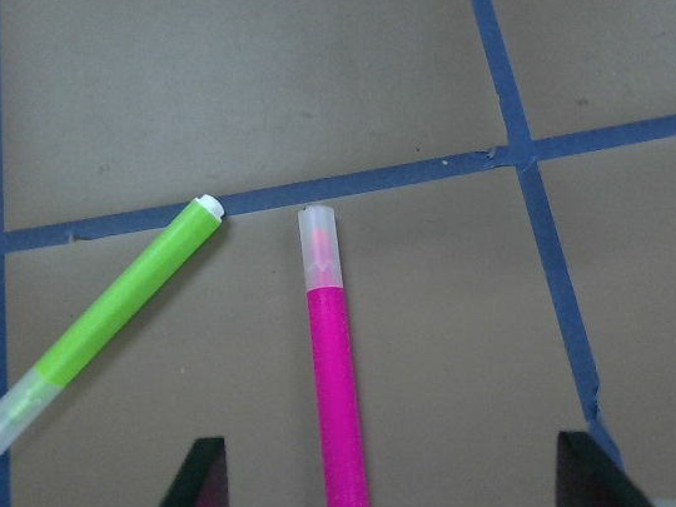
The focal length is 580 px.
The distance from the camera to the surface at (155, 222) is 26.1 centimeters.
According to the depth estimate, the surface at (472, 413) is 23.4 centimeters from the camera.
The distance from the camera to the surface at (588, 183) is 25.4 centimeters.
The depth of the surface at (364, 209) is 25.7 centimeters.
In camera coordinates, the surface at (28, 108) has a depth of 27.9 centimeters.
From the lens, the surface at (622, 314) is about 24.0 centimeters away.
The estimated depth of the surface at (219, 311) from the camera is 25.0 centimeters.
